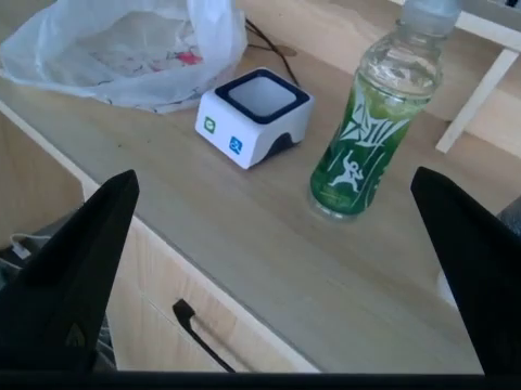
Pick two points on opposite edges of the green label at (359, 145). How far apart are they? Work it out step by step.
True size: about 5.7 cm
Edge pixels: (334, 135), (390, 159)
Size in the image = sqrt((390 - 334)^2 + (159 - 135)^2) = 61 px
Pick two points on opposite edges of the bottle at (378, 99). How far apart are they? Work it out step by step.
True size: about 5.7 cm
Edge pixels: (352, 84), (411, 118)
Size in the image = sqrt((411 - 352)^2 + (118 - 84)^2) = 68 px
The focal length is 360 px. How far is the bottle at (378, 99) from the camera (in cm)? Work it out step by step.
Depth = focal length * true size / size in the image = 360 * 5.7 / 68 = 30.2 cm
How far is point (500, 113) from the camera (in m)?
0.566
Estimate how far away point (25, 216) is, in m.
1.330
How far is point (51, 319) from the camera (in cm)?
6.8
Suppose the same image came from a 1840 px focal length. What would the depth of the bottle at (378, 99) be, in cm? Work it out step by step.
Depth = focal length * true size / size in the image = 1840 * 5.7 / 68 = 154.2 cm
